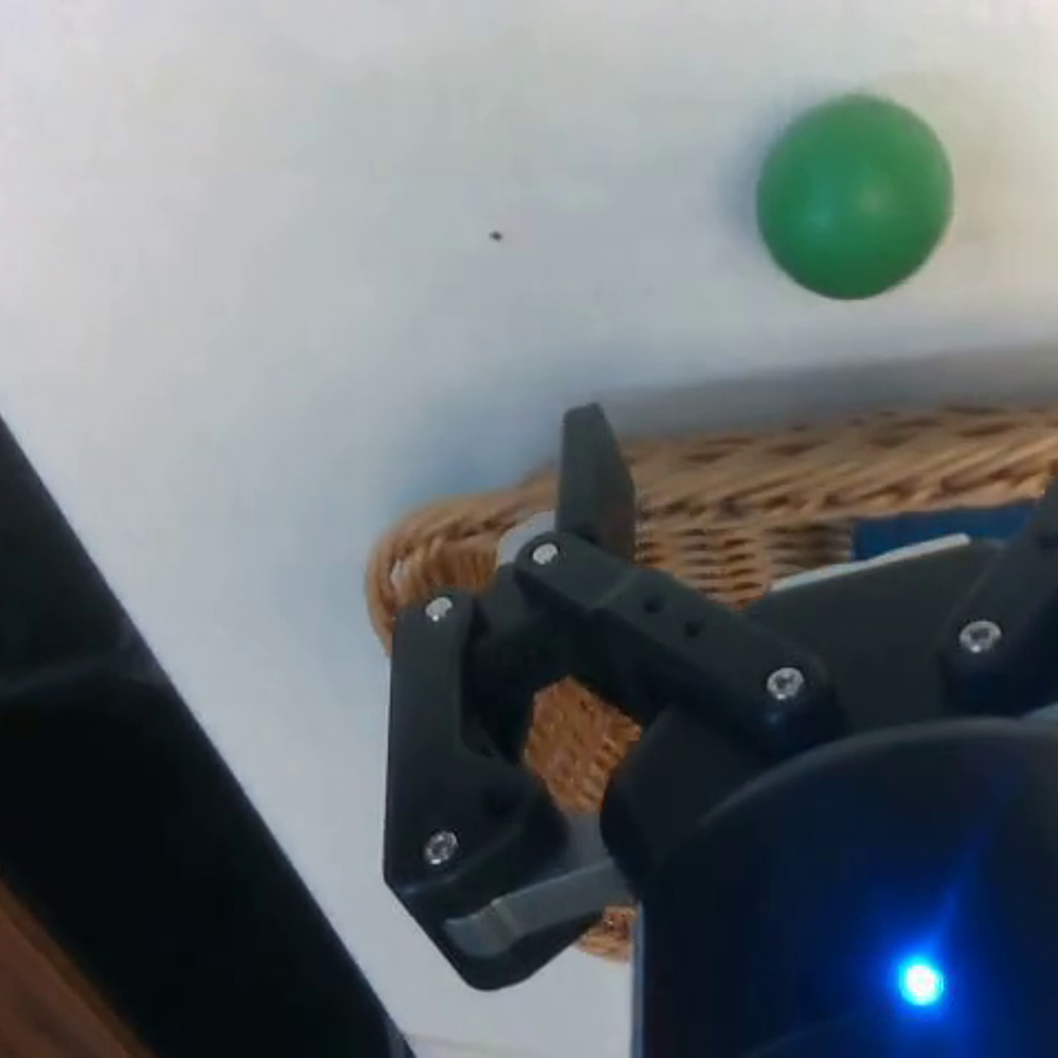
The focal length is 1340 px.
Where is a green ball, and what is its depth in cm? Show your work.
Position in the image: (858, 177)
Endpoints: (783, 267), (926, 124)
Size in pixels = sqrt((926 - 783)**2 + (267 - 124)**2) = 202 px
Real size ~ 4.3 cm
Depth = focal length * real size / size in pixels = 1340 * 4.3 / 202 = 28.5 cm
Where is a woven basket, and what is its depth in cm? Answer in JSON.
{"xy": [741, 508], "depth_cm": 31.6}
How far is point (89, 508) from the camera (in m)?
0.43
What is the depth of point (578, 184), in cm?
33.0
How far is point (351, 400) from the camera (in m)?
0.38
